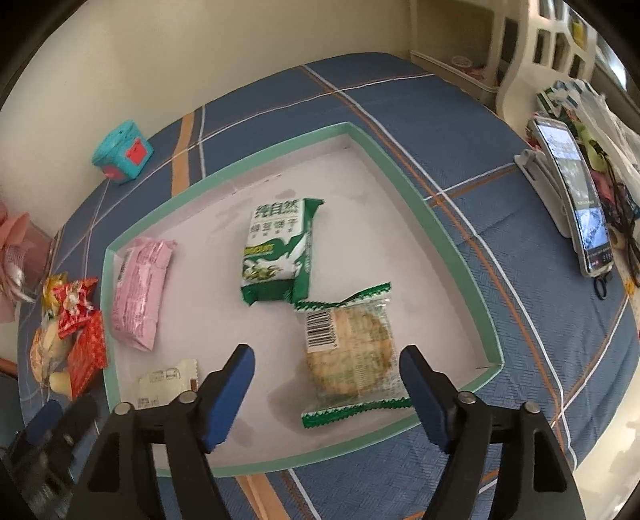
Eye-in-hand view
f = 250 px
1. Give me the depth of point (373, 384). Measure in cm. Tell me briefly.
Looks like 11.7 cm.
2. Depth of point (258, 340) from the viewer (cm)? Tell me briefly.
15.9 cm, roughly.
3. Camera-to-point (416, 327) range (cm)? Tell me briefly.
It's about 14.5 cm away.
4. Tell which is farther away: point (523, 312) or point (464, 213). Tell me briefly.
Point (464, 213) is further away.
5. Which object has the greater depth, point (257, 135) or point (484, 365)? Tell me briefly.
It would be point (257, 135).
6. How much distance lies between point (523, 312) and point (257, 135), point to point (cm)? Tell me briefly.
It comes to 31.8 cm.
